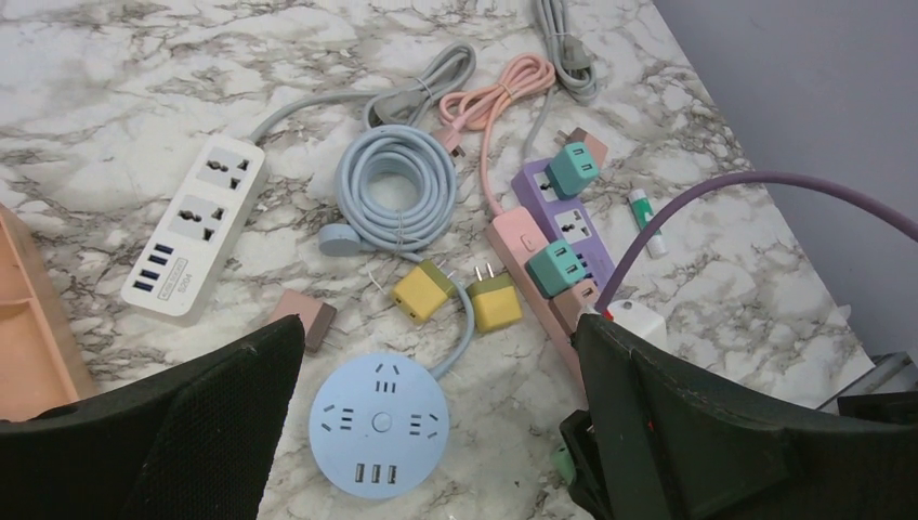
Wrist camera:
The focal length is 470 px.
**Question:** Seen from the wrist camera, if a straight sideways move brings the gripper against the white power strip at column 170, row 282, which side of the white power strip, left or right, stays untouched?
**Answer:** left

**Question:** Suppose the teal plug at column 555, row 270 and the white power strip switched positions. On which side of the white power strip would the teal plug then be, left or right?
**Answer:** left

